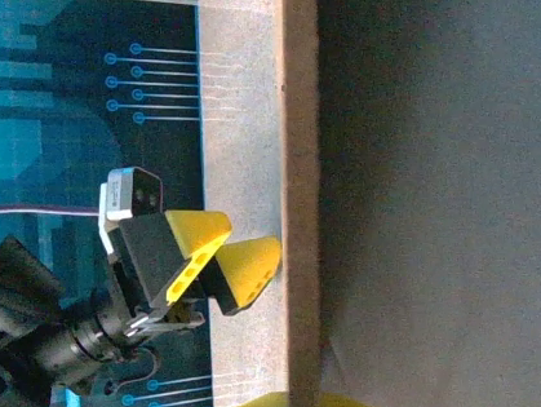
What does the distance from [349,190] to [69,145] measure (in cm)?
60.6

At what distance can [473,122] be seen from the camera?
0.20 meters

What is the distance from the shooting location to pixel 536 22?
17.4 centimetres

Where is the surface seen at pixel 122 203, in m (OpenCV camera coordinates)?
(-0.110, 0.000, 0.381)

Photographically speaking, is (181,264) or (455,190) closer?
(455,190)

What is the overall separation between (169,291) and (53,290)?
0.377ft

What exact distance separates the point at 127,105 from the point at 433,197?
681 mm

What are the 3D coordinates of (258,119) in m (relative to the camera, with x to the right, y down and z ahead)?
(-0.011, -0.081, 0.501)

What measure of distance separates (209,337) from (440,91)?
0.70m

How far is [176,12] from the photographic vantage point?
0.85 meters

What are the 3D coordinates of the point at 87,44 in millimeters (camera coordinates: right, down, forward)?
(-283, -245, 808)

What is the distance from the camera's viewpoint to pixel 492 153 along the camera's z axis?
0.637ft

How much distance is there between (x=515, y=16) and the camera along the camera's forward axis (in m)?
0.18

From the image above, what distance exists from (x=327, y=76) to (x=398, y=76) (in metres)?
0.09

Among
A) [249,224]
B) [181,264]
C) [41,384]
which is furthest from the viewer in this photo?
[249,224]

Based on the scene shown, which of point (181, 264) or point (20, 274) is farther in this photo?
point (20, 274)

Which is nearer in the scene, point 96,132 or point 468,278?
point 468,278

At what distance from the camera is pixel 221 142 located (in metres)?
0.67

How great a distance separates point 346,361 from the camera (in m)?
0.32

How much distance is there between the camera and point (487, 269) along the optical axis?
0.20 m

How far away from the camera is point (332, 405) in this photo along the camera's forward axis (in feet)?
0.27

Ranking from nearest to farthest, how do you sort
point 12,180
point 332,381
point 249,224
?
point 332,381 → point 249,224 → point 12,180

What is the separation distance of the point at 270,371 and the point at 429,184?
31.2 cm
